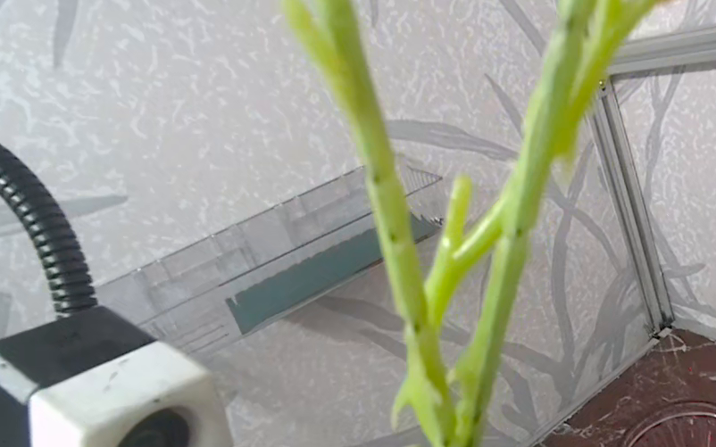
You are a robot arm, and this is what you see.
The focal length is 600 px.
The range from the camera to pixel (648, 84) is 28.9 inches.
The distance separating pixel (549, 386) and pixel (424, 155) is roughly 14.9 inches.
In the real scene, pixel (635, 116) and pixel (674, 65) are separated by 4.4 inches, point to point.
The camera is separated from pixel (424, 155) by 30.2 inches.
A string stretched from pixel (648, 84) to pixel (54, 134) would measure 25.7 inches.
